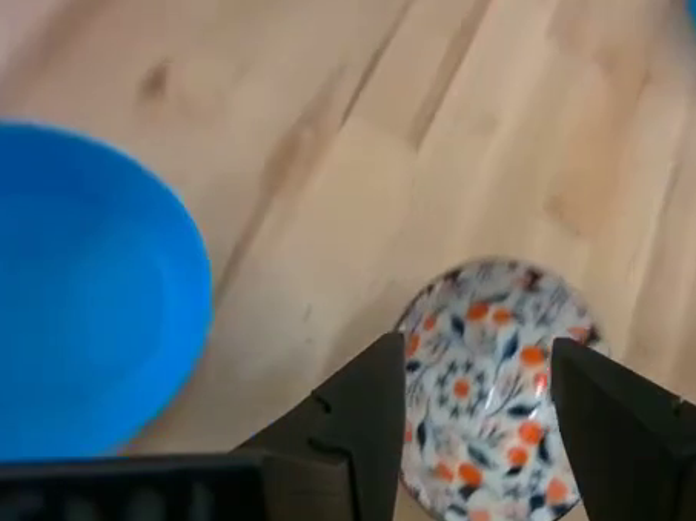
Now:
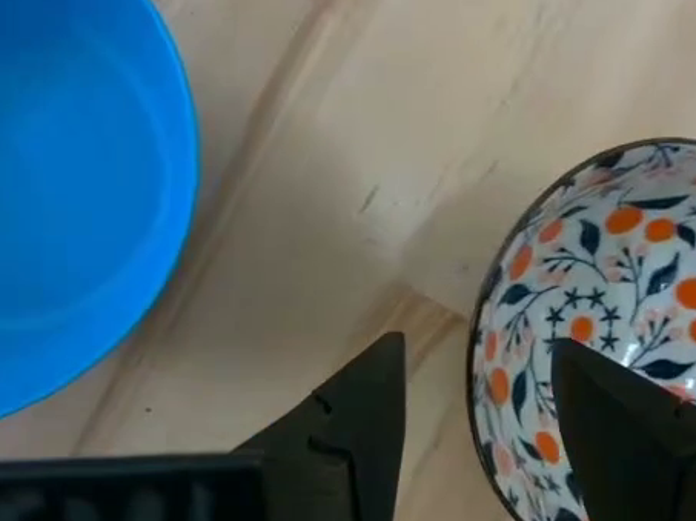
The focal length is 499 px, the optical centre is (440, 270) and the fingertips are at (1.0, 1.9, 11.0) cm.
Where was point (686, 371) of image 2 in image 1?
[535, 409]
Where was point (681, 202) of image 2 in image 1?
[508, 296]
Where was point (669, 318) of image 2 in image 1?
[519, 375]
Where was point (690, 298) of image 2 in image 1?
[530, 360]
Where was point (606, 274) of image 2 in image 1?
[472, 349]
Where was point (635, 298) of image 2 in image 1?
[494, 364]
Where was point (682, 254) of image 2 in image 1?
[519, 330]
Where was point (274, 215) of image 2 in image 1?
[242, 330]
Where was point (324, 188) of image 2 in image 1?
[277, 308]
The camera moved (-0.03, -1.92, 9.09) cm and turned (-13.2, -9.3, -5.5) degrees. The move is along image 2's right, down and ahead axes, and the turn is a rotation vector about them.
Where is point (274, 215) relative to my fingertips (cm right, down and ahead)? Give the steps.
Same point in image 1: (242, 330)
Lens distortion: small
With the camera's turn undone = (242, 330) rotated by (13.2, 9.3, 5.5) degrees = (331, 200)
Parallax in x = 331 - 274 = 57 px
Pixels from centre = 331 - 440 = -109 px
Depth = (focal length × move right - pixels from centre × move ahead) / parallax = (499 × (-0.03) - (-109) × 9.09) / 57 = (-14.97 - (-990.81)) / 57 = 975.84 / 57 = 17.1 cm
Right of the camera = (x - centre x) × depth / focal length = (274 - 440) × 17.1 / 499 = -5.7 cm
Down from the camera = (y - centre y) × depth / focal length = (215 - 270) × 17.1 / 499 = -1.9 cm
From the fingertips = (right, down, depth) - fingertips = (-5.7, -1.9, 17.1) - (1.0, 1.9, 11.0) = (-6.7, -3.8, 6.1) cm
Between the fingers? no
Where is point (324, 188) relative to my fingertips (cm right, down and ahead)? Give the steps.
Same point in image 1: (277, 308)
Lens distortion: small
With the camera's turn undone = (277, 308) rotated by (13.2, 9.3, 5.5) degrees = (364, 181)
Parallax in x = 364 - 324 = 40 px
Pixels from centre = 364 - 440 = -76 px
Depth = (focal length × move right - pixels from centre × move ahead) / parallax = (499 × (-0.03) - (-76) × 9.09) / 40 = (-14.97 - (-690.84)) / 40 = 675.87 / 40 = 16.9 cm
Right of the camera = (x - centre x) × depth / focal length = (324 - 440) × 16.9 / 499 = -3.9 cm
Down from the camera = (y - centre y) × depth / focal length = (188 - 270) × 16.9 / 499 = -2.8 cm
From the fingertips = (right, down, depth) - fingertips = (-3.9, -2.8, 16.9) - (1.0, 1.9, 11.0) = (-4.9, -4.7, 5.9) cm
Between the fingers? no
